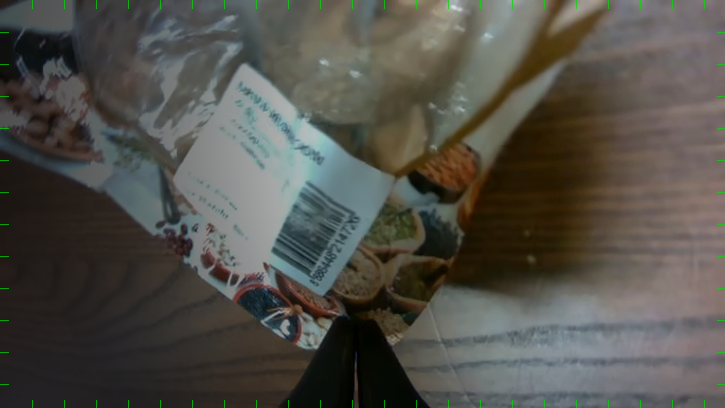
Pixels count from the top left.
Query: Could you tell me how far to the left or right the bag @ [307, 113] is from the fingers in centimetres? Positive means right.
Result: -1.1
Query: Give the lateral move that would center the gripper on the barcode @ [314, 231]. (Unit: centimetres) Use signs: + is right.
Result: -1.0
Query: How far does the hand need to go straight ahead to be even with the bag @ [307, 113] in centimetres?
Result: 0.6
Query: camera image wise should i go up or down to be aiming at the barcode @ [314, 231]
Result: up
